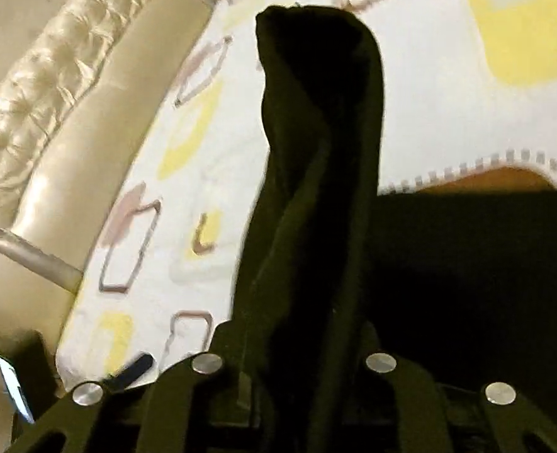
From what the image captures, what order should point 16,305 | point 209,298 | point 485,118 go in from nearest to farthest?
point 485,118, point 209,298, point 16,305

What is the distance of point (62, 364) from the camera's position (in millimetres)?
845

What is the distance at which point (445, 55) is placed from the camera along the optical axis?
1.086 ft

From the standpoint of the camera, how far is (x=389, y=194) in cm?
30.0

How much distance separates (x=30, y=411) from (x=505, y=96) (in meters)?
0.399

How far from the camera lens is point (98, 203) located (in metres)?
1.068

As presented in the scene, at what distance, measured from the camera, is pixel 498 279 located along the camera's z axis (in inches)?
7.99

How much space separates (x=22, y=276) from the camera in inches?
35.05

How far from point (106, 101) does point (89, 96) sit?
6.5cm

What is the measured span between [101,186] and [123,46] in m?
0.550

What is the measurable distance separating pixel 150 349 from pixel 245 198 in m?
0.257

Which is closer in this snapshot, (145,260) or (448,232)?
(448,232)

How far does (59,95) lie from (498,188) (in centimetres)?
129.5

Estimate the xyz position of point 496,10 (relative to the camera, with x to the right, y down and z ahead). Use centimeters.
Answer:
(21.4, -20.9, 29.7)

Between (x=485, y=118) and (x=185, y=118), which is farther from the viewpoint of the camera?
(x=185, y=118)

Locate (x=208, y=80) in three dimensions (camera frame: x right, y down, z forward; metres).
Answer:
(-0.185, -0.372, 0.948)

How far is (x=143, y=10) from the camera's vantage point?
1309 mm

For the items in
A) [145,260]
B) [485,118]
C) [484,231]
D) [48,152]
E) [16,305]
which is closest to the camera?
[484,231]

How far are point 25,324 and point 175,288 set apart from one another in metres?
0.660

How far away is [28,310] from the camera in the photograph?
883 mm

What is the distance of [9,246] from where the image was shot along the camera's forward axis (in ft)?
2.912

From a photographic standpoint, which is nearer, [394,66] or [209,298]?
[394,66]

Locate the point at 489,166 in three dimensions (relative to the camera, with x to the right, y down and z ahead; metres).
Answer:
(0.152, -0.041, 0.250)
